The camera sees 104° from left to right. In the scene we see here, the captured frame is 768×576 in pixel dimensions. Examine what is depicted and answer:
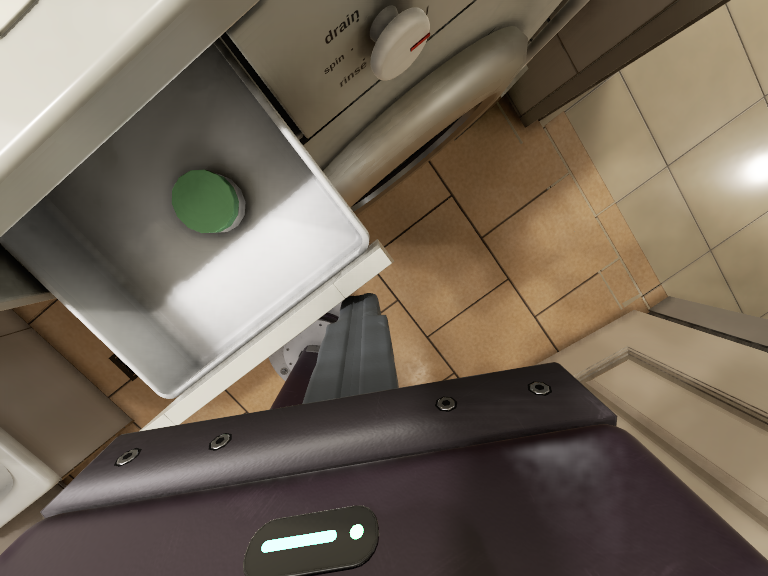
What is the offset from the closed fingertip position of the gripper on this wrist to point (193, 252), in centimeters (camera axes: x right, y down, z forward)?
(-13.1, -4.2, 4.1)

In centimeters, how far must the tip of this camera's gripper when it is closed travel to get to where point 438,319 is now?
86.4

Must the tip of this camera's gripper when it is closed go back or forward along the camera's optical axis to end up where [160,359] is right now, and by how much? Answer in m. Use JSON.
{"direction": "forward", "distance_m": 0.030}

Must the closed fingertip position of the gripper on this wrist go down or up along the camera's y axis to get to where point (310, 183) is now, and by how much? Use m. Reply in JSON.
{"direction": "up", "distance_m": 0.092}

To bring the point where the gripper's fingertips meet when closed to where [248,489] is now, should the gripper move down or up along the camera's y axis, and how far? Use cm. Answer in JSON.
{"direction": "down", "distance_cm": 2.0}

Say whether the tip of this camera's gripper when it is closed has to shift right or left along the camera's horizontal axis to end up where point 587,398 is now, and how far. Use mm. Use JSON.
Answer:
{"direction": "right", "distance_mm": 54}

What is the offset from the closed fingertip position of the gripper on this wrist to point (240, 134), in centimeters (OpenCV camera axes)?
(-8.8, -12.3, 2.6)

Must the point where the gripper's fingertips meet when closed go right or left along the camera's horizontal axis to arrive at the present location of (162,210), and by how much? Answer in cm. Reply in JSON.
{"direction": "left", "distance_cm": 14.9}

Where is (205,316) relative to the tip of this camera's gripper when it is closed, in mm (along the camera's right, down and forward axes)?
(-128, 7, 52)

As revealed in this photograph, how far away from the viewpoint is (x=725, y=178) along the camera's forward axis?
0.96 meters

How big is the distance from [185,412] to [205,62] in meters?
0.22

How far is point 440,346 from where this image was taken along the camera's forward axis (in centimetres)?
104.1

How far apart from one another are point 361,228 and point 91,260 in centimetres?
20.3

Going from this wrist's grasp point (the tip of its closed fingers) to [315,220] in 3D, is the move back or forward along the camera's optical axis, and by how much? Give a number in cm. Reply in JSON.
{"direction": "forward", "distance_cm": 4.0}

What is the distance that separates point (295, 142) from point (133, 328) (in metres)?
0.17

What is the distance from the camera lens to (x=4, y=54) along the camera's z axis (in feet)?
0.34

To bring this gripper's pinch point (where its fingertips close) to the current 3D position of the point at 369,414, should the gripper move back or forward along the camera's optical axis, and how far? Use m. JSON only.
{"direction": "back", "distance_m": 0.118}

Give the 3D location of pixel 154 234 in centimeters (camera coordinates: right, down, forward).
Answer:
(-17.1, -4.0, 22.2)

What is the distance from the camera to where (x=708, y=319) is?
87.2 centimetres

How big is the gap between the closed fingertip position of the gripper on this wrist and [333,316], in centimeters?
77.1
